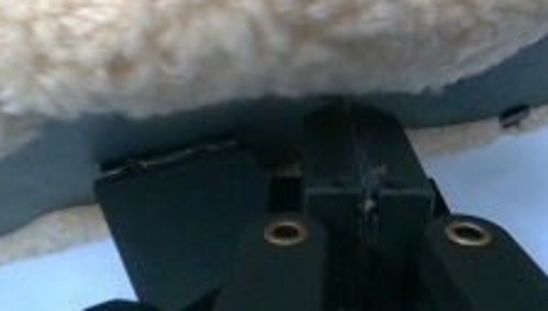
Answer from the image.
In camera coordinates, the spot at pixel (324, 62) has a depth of 76 mm.
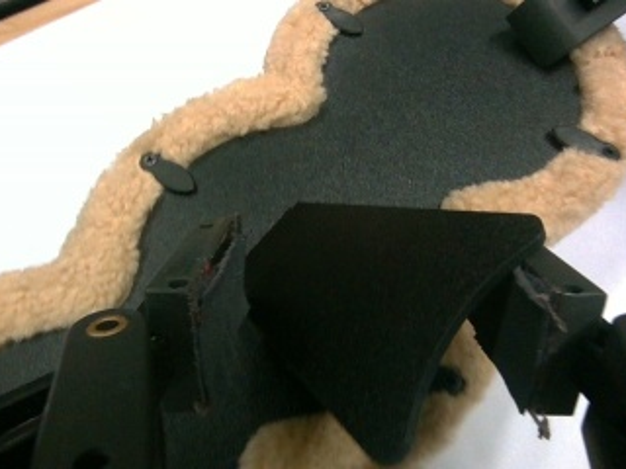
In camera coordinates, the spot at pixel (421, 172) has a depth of 139 mm.
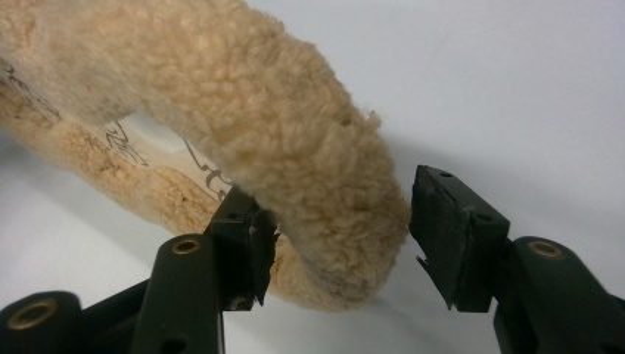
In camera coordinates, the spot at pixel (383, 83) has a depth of 207 mm.
